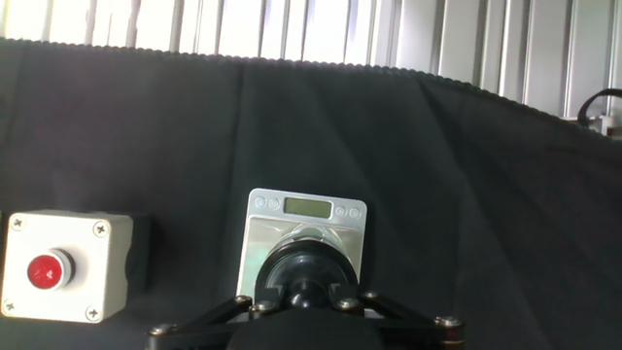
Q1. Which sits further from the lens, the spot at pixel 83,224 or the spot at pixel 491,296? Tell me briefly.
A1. the spot at pixel 491,296

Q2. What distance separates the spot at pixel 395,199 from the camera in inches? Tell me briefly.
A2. Roughly 15.8 inches.

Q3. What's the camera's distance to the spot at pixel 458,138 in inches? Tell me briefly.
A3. 15.9 inches from the camera.

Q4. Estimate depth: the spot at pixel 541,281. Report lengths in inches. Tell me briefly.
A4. About 15.7 inches.

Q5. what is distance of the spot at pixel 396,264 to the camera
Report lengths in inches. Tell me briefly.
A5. 15.7 inches or so.

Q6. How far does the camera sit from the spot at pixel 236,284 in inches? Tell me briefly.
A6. Maybe 15.7 inches.

